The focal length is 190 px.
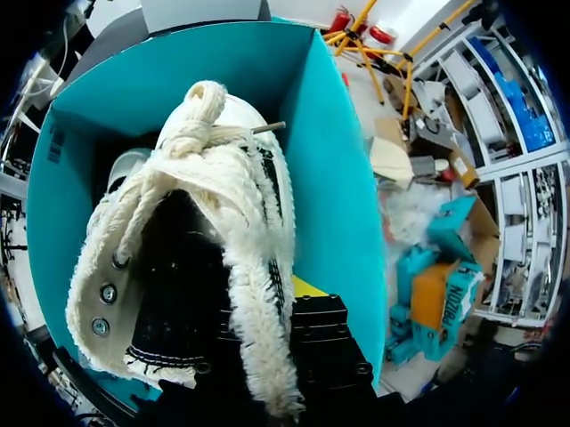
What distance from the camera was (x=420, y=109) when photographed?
1293 mm

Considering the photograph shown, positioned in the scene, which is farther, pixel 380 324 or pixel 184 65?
pixel 184 65

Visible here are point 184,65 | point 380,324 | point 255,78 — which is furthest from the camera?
point 255,78

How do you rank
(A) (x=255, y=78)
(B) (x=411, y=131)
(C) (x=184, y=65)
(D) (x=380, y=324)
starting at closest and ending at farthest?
(D) (x=380, y=324) < (C) (x=184, y=65) < (A) (x=255, y=78) < (B) (x=411, y=131)

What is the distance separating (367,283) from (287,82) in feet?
0.64

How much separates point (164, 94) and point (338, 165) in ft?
0.63

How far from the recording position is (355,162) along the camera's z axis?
0.10 metres

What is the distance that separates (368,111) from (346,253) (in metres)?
1.50

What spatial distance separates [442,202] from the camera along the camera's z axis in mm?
1017

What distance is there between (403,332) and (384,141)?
1.38 meters

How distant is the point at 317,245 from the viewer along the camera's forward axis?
0.15 metres

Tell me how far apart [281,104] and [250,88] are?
4.4 centimetres

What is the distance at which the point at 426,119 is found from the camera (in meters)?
0.96

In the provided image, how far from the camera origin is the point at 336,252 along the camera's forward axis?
12.7 cm

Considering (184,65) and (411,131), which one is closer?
(184,65)

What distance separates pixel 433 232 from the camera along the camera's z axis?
93.9 centimetres

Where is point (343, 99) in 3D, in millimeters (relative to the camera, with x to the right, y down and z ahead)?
(37, -71, 100)

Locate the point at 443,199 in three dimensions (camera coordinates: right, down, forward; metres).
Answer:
(1.156, -0.084, 1.021)

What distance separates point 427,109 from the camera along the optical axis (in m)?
1.28

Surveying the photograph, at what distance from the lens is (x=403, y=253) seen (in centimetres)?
114.6

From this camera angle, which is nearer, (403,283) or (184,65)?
(184,65)

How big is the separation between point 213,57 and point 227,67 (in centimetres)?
1.9

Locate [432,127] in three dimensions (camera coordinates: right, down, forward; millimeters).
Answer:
(1053, -599, 942)
